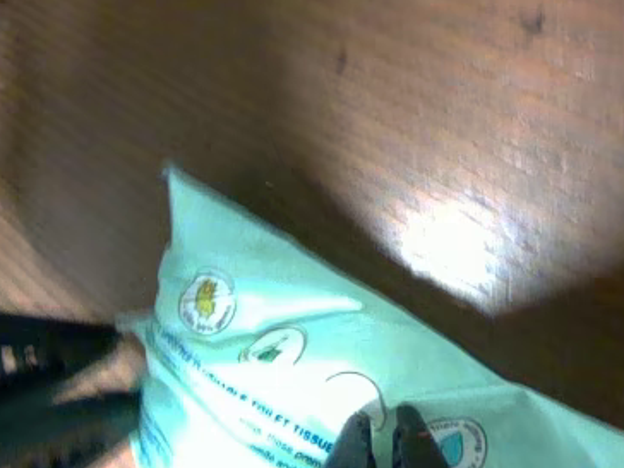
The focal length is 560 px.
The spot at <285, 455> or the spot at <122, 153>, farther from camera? the spot at <122, 153>
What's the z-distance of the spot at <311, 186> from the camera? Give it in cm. 12.2 cm
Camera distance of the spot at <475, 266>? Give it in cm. 10.5 cm
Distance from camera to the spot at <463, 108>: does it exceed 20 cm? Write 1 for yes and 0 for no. 0
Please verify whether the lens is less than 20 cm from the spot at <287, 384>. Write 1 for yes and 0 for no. 1
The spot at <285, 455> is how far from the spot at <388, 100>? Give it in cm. 7.4 cm
